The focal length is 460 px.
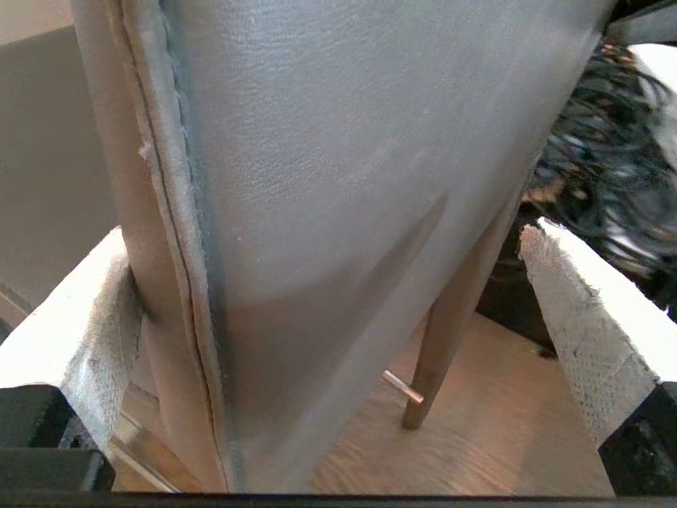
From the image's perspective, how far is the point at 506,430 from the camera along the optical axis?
82.5cm

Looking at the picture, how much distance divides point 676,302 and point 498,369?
315 mm

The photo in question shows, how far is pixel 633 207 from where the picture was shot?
0.71m

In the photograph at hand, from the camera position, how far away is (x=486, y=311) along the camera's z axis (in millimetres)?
926

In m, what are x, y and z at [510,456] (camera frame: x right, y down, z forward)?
(0.292, 0.343, 0.790)

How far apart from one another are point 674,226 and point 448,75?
2.337ft

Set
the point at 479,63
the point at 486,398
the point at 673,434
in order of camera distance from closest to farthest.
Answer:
the point at 673,434, the point at 479,63, the point at 486,398

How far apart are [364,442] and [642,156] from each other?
61.4cm

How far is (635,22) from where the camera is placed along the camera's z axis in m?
0.32

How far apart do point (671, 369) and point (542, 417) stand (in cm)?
86.3

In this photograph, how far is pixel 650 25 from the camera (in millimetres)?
324

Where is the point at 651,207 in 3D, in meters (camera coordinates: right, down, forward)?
(0.458, -0.067, 0.702)

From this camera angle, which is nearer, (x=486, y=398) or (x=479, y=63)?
(x=479, y=63)

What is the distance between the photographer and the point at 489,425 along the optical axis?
2.716 feet

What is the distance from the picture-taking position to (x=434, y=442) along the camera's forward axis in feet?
2.59

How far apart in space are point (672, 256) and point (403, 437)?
49.3cm

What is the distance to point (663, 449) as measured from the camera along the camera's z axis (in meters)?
0.09

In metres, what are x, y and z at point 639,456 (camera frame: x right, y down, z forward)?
(0.057, 0.038, 0.090)

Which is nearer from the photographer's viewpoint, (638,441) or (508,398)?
(638,441)

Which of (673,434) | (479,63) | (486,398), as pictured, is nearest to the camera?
(673,434)

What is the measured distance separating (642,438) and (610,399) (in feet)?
0.04

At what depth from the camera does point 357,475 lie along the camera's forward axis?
73.0cm

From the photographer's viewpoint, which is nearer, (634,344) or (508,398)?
(634,344)
